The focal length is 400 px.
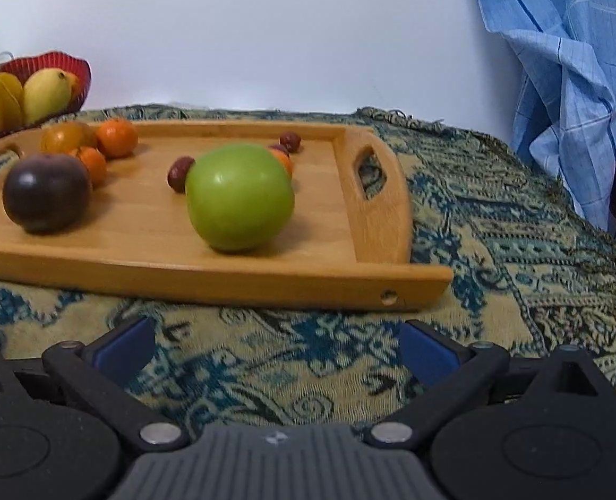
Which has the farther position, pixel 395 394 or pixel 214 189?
pixel 214 189

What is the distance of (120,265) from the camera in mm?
181

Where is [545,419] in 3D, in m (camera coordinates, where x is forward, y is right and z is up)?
(0.056, 0.042, -0.030)

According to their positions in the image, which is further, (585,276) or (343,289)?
(585,276)

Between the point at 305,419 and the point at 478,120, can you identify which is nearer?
the point at 305,419

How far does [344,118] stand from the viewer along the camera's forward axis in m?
0.58

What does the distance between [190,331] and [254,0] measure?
24.50 inches

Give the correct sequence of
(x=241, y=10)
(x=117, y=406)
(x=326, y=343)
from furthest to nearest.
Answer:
(x=241, y=10), (x=326, y=343), (x=117, y=406)

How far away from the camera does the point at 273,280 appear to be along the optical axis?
7.32 inches

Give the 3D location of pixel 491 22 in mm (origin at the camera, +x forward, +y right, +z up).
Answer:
(523, 311, 365)

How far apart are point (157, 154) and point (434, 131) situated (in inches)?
15.06

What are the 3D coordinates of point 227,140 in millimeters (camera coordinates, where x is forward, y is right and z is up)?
(388, -82, 112)

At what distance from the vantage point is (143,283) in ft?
0.62

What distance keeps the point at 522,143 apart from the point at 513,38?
22.0 cm

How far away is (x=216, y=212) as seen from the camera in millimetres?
194

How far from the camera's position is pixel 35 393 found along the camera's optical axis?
7.2cm

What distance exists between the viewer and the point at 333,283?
18.7 centimetres

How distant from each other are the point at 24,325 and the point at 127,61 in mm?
642

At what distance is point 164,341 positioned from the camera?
0.18 meters

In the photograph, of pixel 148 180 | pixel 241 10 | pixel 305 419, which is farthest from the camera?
pixel 241 10

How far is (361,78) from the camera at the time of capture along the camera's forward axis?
0.66m

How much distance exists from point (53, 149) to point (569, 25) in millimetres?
699

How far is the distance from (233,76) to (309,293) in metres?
0.59
